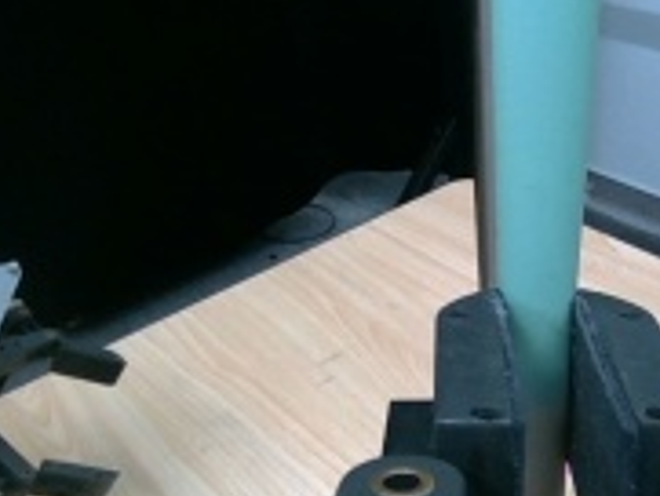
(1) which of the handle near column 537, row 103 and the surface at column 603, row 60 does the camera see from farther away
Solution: the surface at column 603, row 60
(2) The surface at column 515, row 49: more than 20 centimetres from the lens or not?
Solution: no
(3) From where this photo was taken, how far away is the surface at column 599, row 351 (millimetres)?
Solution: 87 millimetres
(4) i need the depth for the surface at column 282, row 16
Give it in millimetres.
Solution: 1576 millimetres
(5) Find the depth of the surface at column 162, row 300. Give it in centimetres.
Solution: 161.5 centimetres
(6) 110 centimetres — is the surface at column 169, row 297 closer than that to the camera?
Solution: no
